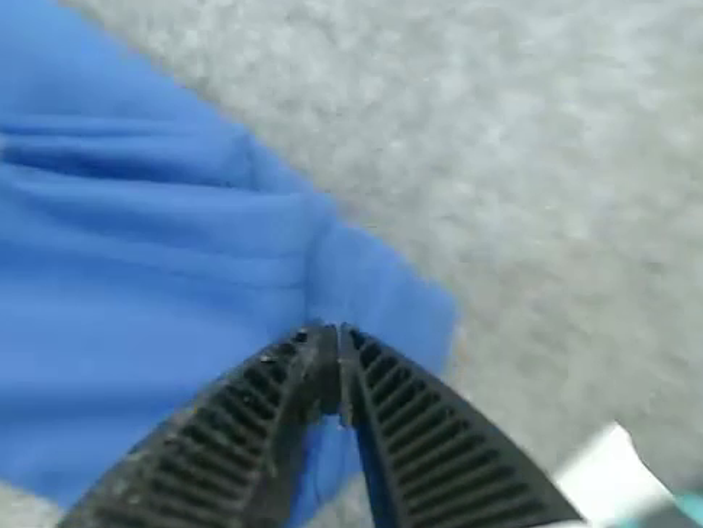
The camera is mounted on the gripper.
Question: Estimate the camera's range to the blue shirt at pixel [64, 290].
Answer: 6.7 inches

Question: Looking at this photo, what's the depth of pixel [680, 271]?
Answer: 8.1 inches

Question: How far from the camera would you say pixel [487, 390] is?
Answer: 7.9 inches

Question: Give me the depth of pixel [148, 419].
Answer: 6.8 inches

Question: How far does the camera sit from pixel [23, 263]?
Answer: 6.6 inches

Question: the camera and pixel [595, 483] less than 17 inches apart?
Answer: yes

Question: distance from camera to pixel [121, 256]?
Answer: 6.7 inches

